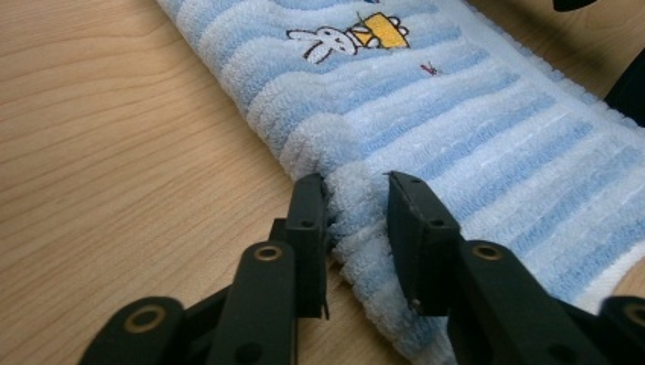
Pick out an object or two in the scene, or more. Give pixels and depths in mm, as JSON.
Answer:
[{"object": "towel", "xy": [457, 114], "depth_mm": 120}]

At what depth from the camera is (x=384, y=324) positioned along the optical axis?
3.22 inches

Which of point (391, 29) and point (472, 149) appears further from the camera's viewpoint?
point (391, 29)

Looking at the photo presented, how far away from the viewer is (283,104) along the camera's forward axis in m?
0.096

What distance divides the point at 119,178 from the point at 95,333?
49mm

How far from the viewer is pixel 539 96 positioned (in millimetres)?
140

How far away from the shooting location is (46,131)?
0.116 m

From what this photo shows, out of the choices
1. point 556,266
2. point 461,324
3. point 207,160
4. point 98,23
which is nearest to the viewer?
point 461,324

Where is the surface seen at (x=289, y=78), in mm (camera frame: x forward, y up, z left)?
(99, 31, 10)

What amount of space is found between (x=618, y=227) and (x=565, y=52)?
0.132 metres

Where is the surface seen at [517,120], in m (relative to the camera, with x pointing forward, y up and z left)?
(0.128, 0.024, -0.076)

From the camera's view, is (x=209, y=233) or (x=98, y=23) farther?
(x=98, y=23)

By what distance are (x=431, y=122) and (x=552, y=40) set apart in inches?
5.58

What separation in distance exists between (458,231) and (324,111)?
0.051m

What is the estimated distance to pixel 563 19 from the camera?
20.7 cm

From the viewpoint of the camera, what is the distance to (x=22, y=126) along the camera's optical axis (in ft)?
0.379

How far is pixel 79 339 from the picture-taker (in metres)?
0.087

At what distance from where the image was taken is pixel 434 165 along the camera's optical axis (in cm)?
10.4
